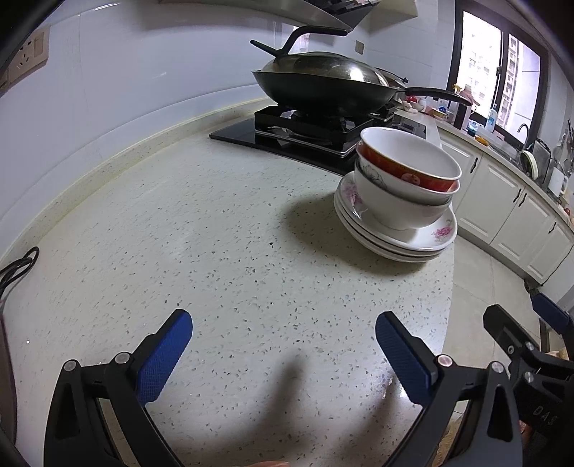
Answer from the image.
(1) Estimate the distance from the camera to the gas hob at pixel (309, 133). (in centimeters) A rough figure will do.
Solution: 38 centimetres
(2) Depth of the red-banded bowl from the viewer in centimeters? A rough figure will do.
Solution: 21 centimetres
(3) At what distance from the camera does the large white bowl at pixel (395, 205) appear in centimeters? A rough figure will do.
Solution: 17 centimetres
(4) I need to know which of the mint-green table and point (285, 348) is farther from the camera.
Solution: The camera can't see the mint-green table from here.
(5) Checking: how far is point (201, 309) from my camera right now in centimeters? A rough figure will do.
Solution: 18 centimetres
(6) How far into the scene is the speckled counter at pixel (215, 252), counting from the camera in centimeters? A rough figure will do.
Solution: 22 centimetres
